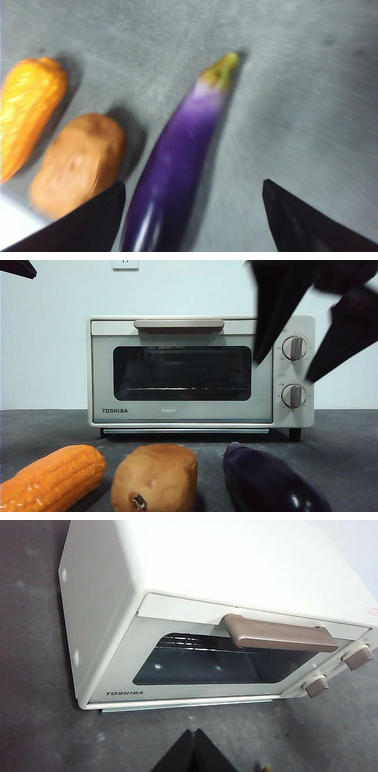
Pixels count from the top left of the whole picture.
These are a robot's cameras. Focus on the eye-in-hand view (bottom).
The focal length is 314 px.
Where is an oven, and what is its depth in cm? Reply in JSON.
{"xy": [196, 580], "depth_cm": 23.8}
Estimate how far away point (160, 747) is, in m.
0.378
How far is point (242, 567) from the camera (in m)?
0.288
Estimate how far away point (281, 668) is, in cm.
45.2
